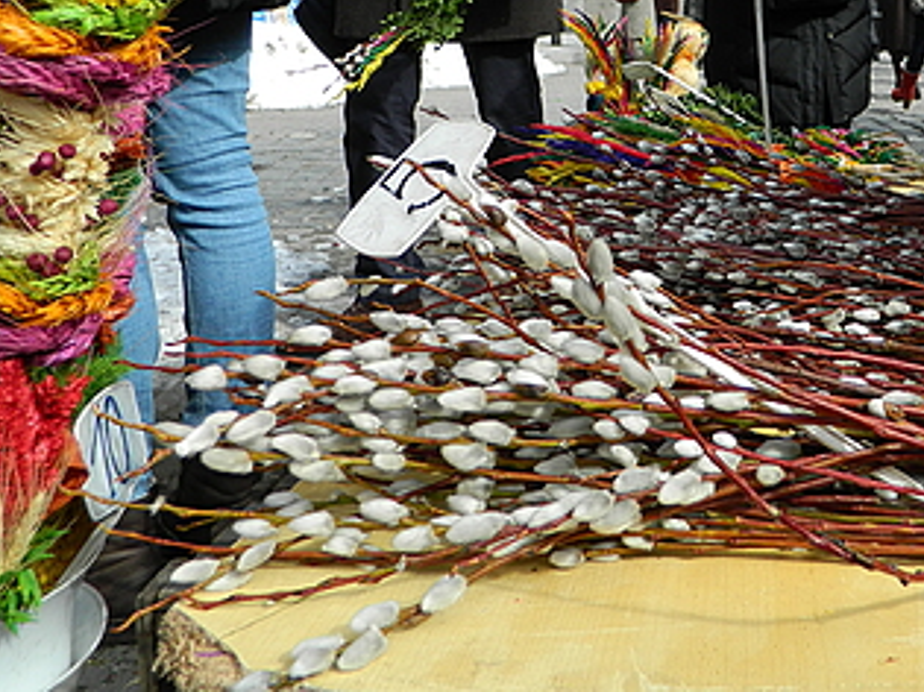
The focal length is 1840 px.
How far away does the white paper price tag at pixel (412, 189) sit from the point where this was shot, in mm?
Approximately 1112 millimeters.
